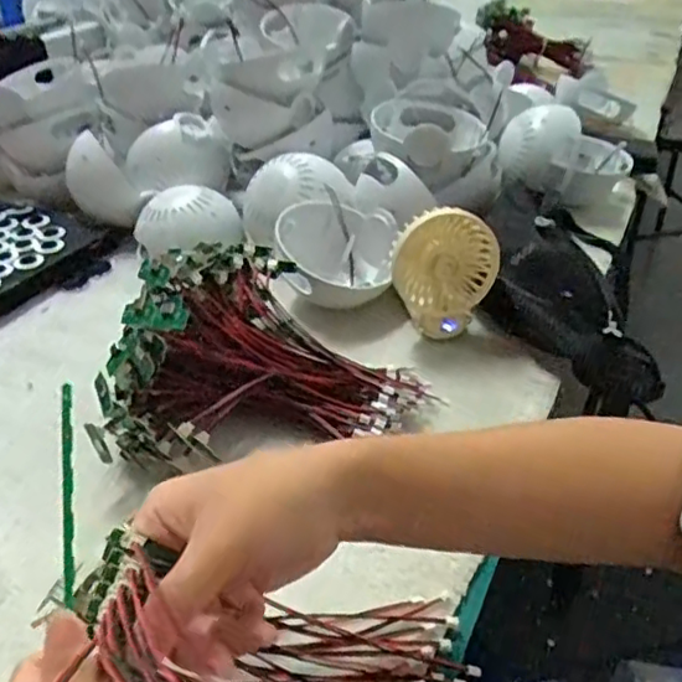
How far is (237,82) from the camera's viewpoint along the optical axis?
68.6 cm

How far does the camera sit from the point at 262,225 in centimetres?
69.7

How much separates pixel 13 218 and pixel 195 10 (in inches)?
18.14

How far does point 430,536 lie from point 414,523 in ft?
0.043

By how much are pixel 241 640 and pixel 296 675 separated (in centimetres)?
8.9

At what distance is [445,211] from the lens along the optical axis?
546 millimetres

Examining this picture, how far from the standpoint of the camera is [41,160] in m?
0.758

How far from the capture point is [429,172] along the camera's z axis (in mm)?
680

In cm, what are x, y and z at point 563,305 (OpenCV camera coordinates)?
(18.8, -3.0, 58.7)

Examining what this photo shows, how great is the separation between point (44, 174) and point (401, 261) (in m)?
0.453

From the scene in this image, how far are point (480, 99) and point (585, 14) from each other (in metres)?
1.493

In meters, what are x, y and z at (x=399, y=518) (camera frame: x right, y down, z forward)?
(0.028, 0.083, 0.325)

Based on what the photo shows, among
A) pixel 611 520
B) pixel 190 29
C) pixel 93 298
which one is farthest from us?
pixel 190 29

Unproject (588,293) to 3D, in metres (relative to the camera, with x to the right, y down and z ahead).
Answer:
(0.211, -0.041, 0.592)

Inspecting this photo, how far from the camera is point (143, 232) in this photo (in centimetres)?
68.3

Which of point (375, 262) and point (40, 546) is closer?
point (40, 546)

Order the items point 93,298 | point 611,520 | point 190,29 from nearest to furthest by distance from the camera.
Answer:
point 611,520, point 93,298, point 190,29

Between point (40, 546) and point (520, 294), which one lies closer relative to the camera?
point (40, 546)

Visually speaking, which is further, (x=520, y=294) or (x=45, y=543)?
(x=520, y=294)

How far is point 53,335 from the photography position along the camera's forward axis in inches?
24.33

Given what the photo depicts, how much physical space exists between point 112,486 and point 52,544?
5.0 cm

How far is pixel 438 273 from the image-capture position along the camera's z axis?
575 millimetres

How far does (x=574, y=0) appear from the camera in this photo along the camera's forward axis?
1838 mm
